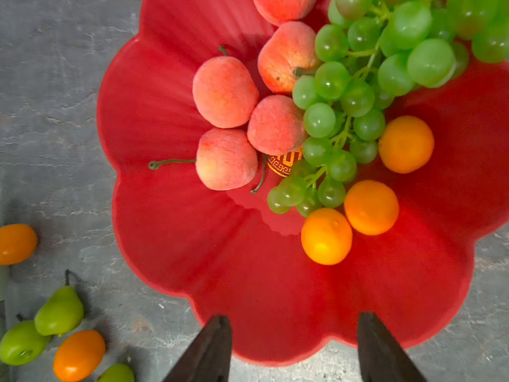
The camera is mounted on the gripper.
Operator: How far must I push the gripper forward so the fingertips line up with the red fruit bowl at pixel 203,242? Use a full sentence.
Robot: Depth-wise, along the approach, the red fruit bowl at pixel 203,242 lies in front of the fingers by 8.5 centimeters.
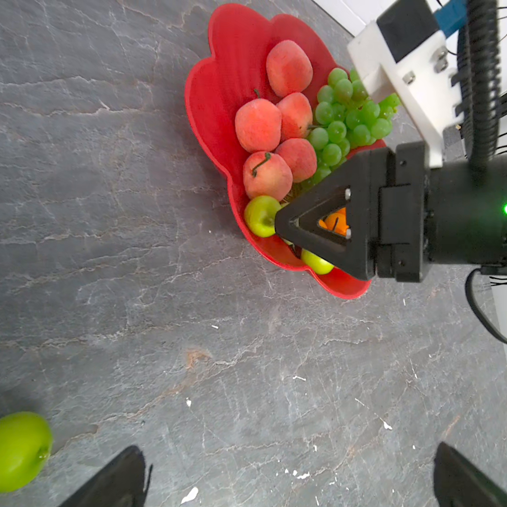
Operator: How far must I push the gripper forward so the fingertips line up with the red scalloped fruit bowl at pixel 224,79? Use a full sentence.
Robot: Depth-wise, along the approach, the red scalloped fruit bowl at pixel 224,79 lies in front of the fingers by 23.4 centimeters.
